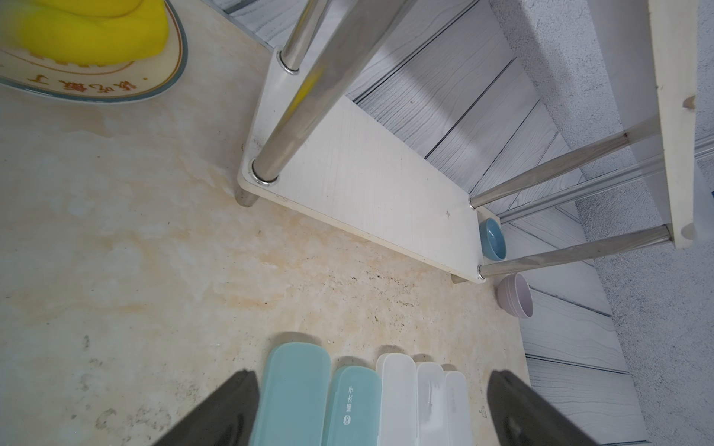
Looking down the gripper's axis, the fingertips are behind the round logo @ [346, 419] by 11 centimeters.
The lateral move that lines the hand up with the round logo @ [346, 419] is 2 centimeters to the left.
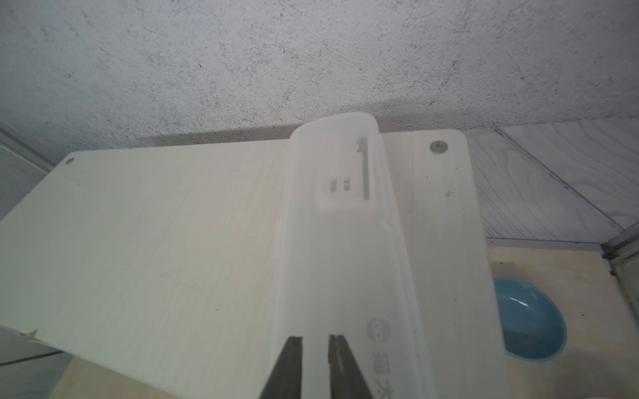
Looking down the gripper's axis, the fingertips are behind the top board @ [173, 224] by 10 centimeters.
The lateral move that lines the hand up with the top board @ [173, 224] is 12 centimeters to the left.
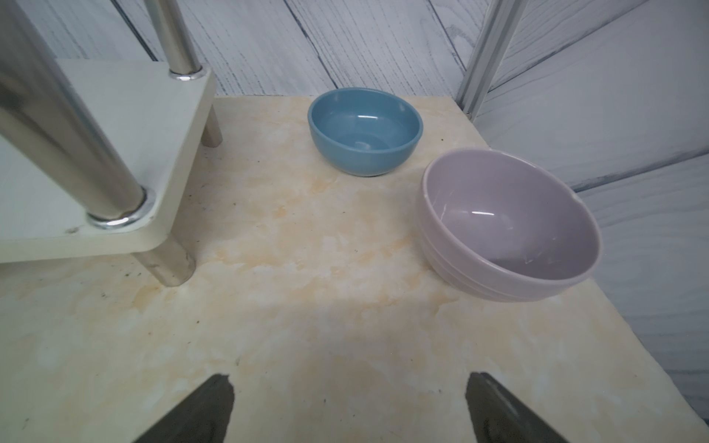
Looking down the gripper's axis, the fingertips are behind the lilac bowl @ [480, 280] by 5 centimeters.
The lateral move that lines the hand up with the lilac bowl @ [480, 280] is 7 centimeters to the right.
